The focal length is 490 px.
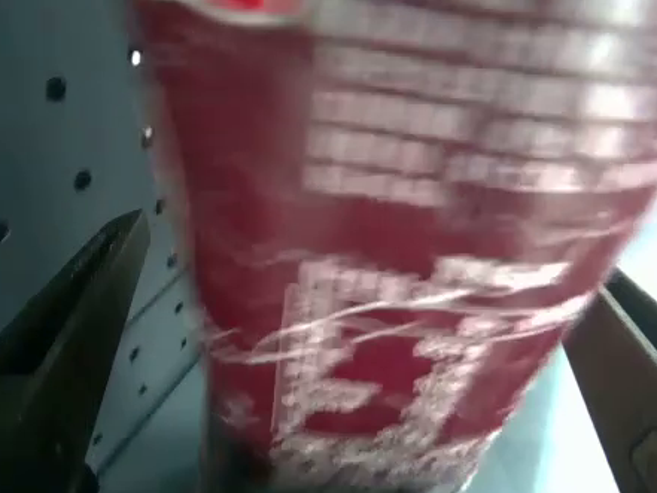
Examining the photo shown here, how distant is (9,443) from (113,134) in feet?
0.298

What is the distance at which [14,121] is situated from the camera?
4.06 inches

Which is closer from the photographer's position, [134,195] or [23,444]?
[23,444]

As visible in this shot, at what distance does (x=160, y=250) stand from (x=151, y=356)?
0.157 feet

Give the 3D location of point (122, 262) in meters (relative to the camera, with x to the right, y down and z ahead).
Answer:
(-0.046, 0.004, 0.106)

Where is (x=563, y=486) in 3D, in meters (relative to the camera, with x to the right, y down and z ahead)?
(0.093, 0.096, 0.196)

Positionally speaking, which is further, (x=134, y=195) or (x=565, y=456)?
(x=565, y=456)

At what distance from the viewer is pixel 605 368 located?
3.85 inches

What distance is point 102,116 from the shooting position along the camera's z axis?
126 millimetres

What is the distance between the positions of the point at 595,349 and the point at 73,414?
0.102 m

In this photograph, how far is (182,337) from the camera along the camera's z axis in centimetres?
20.3

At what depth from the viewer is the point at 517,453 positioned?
20.3 centimetres

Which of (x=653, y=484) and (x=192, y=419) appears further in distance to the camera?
(x=192, y=419)

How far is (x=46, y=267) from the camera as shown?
4.99 inches

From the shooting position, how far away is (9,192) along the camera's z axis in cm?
10.8

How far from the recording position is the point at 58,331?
0.279 feet

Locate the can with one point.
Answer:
[402, 209]
